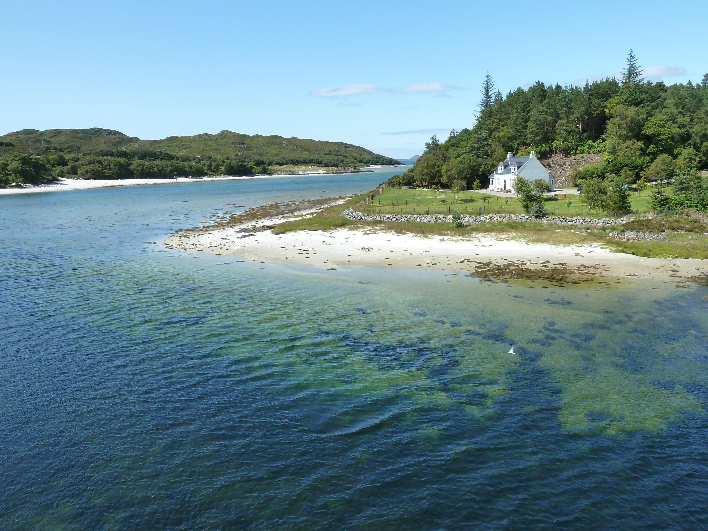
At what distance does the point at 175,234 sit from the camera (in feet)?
198

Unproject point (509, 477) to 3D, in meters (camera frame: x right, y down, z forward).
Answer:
(4.94, 6.74, 13.78)

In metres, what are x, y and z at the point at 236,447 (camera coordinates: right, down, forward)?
(-4.15, 6.43, 15.41)

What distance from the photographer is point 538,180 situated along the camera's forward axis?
234 ft

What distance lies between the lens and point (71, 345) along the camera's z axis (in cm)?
2377

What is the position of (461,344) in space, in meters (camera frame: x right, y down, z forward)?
(5.79, 4.24, 23.37)

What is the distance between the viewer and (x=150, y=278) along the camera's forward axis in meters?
37.9

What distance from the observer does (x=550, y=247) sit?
44.7 m

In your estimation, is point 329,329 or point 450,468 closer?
point 450,468

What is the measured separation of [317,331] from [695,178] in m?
53.2

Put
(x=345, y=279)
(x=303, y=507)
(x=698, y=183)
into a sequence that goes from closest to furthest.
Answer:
(x=303, y=507) → (x=345, y=279) → (x=698, y=183)

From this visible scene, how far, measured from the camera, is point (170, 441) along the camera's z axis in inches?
620

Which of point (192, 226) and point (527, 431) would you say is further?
point (192, 226)

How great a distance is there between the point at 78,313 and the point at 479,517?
2755 centimetres

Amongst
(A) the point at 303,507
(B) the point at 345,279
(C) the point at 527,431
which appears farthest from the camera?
(B) the point at 345,279

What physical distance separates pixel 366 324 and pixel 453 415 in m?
10.2

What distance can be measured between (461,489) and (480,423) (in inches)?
145

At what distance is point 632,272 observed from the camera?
117 ft

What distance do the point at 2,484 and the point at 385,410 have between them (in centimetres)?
1299

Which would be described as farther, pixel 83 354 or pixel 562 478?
pixel 83 354

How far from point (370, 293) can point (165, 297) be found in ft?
49.7

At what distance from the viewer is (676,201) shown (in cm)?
5044

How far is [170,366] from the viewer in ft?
70.3
